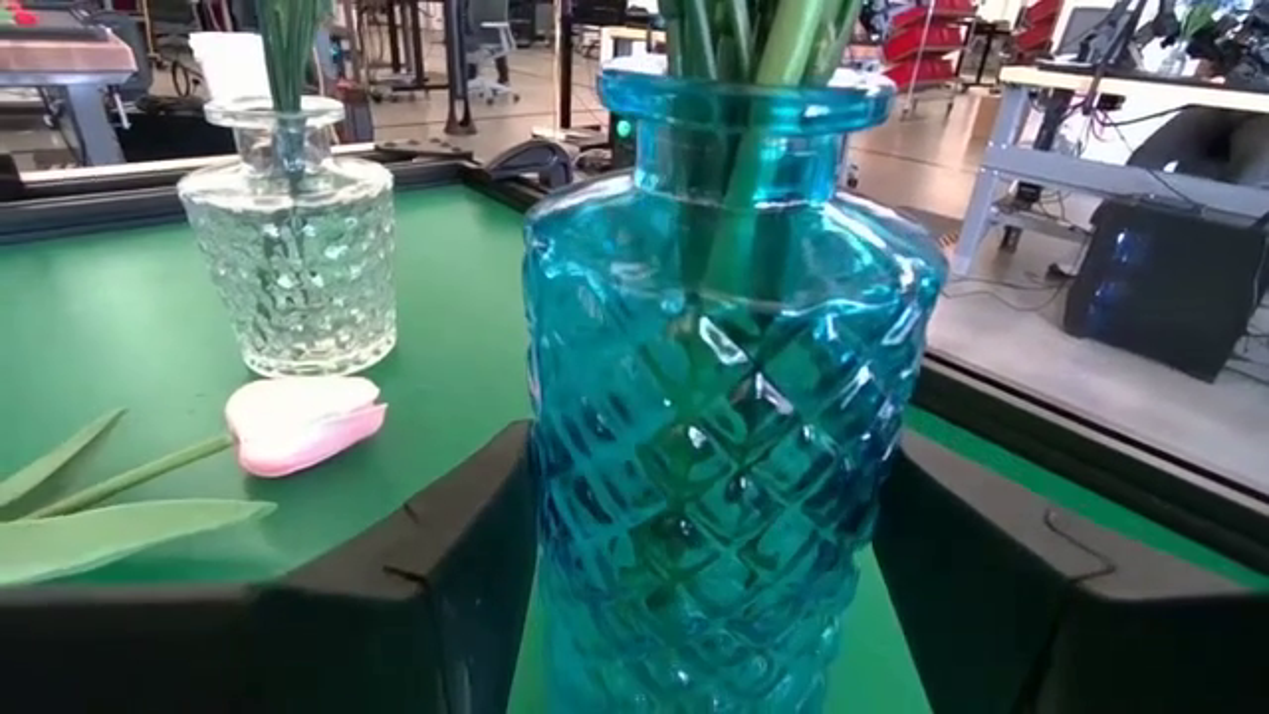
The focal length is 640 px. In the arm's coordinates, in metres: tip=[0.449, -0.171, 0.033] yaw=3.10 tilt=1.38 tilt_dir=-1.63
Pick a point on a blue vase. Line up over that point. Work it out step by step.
Blue vase: pixel (718, 377)
Where the gripper would land: (690, 461)
Error right in the picture ~ -0.002 m
Error up in the picture ~ -0.017 m, ignoring height (the point only appears above the landing spot because of the viewpoint)
Picture right, in the arm's axes = (cos(yaw), sin(yaw)) = (cos(3.10), sin(3.10)) = (-0.999, 0.042)
Picture up, in the arm's axes = (-sin(yaw), cos(yaw)) = (-0.042, -0.999)
Move = error right * picture right + error up * picture up = -0.002 * (-0.999, 0.042) + (-0.017) * (-0.042, -0.999) = (0.003, 0.017) m
Target = tip + move = (0.449, -0.171) + (0.003, 0.017) = (0.452, -0.154) m
Length of the move = sqrt(0.003**2 + 0.017**2) = 0.017 m
Lined up before the move (within 0.02 m)? 0.017 < 0.02, so yes
